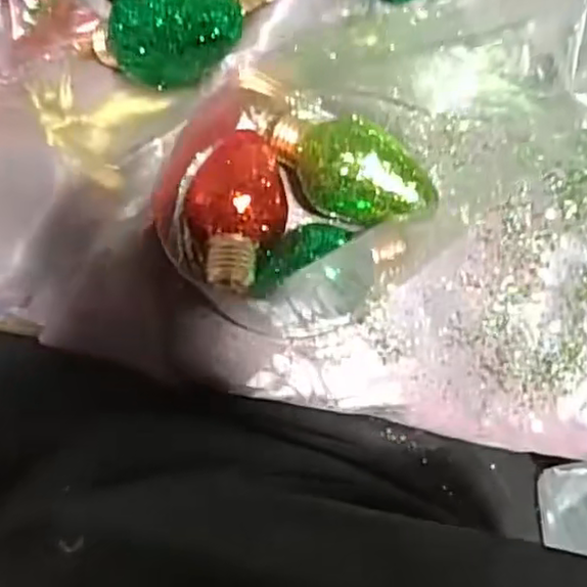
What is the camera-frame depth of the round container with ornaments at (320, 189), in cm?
36.6
